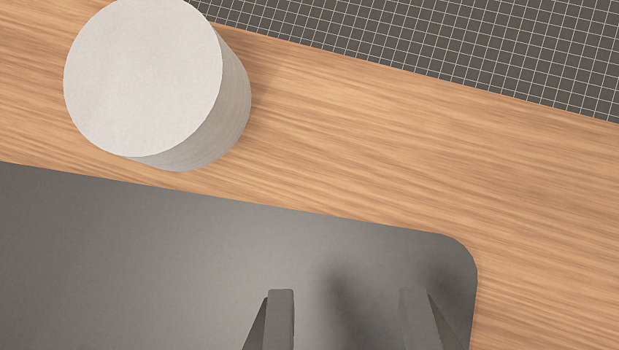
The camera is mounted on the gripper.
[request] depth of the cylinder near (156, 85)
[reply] 14.8 cm
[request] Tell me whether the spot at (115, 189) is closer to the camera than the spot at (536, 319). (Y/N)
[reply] N
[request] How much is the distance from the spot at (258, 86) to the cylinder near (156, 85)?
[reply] 3.9 cm
